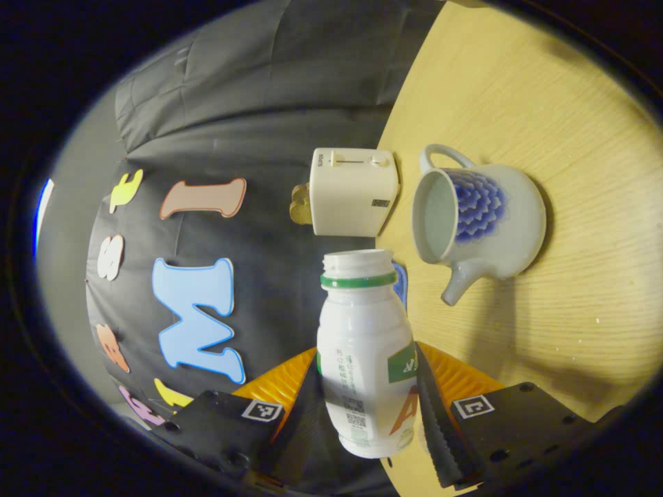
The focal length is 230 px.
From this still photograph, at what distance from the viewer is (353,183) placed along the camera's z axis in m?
0.347

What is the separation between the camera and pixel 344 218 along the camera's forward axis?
432 mm

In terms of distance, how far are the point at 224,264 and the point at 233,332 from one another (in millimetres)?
196

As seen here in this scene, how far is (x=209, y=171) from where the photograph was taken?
2.084 ft

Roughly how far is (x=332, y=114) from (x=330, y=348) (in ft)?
2.347

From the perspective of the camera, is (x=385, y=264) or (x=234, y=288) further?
(x=234, y=288)

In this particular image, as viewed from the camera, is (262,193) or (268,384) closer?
(268,384)

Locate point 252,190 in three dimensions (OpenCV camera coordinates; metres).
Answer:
(-0.241, -0.196, 0.605)

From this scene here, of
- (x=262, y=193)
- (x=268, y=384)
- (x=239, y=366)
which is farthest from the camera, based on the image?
(x=262, y=193)

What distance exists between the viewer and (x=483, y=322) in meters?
0.159

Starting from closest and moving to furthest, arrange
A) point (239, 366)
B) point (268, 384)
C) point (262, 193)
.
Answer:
point (268, 384)
point (239, 366)
point (262, 193)

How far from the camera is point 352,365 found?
93 millimetres

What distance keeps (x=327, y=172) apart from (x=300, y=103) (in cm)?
42.4

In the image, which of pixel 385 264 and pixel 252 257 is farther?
pixel 252 257

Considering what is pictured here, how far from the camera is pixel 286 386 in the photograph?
88mm

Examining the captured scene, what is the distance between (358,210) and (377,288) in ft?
1.037

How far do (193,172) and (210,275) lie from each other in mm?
454

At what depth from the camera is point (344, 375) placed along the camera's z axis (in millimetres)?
95

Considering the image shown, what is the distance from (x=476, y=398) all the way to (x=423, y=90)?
1.475ft

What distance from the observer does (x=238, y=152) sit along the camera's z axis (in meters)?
0.652

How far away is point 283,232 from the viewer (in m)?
0.562

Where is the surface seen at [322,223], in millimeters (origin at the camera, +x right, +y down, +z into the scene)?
(-19, -59, 451)

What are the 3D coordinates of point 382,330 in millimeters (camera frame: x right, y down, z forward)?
(23, 45, 96)
